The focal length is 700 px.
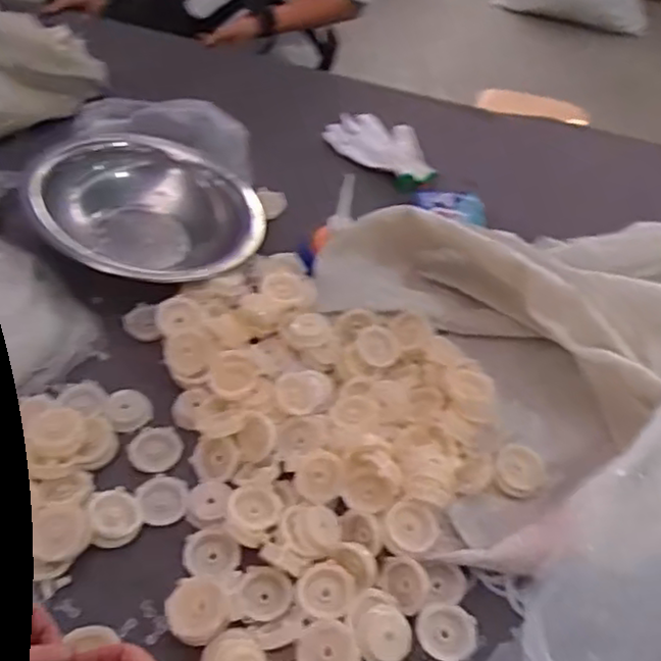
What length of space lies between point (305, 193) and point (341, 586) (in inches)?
25.19

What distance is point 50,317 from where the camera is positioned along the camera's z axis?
835 mm

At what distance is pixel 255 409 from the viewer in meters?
0.810

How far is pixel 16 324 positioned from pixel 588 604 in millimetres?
692

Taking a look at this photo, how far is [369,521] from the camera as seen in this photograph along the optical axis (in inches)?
29.10

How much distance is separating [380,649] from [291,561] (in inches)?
4.59

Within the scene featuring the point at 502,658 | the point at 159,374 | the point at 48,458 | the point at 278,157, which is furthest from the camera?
the point at 278,157

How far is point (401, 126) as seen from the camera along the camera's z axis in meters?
1.244

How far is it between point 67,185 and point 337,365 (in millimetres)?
431

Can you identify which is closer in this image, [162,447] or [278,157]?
[162,447]

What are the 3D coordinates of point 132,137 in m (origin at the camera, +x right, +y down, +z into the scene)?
(-0.300, -0.292, 1.063)

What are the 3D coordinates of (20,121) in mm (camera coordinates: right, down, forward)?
(-521, -351, 1184)

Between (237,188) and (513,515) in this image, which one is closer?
(513,515)

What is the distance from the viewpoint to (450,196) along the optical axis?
1.106m

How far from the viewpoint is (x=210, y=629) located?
659 mm

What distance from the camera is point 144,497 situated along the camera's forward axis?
30.22 inches

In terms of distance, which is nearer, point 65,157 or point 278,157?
point 65,157

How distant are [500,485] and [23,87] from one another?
0.958 m

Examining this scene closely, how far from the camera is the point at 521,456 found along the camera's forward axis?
802 mm

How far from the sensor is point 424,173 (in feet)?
3.786

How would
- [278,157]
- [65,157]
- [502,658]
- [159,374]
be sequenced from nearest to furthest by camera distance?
[502,658]
[159,374]
[65,157]
[278,157]

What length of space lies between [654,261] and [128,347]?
2.315ft

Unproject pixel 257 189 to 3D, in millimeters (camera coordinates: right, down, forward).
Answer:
(-114, -220, 1095)
